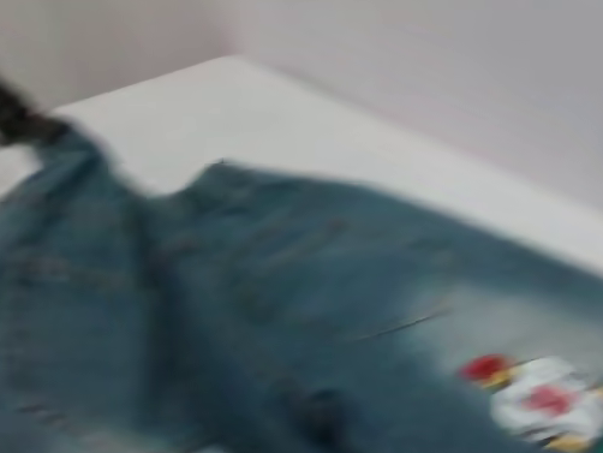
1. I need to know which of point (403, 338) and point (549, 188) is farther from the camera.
Probably point (549, 188).
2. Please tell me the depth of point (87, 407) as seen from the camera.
Point (87, 407) sits about 41.5 cm away.
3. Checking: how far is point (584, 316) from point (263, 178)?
About 27.8 cm apart.
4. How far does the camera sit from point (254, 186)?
Roughly 60.3 cm from the viewpoint.
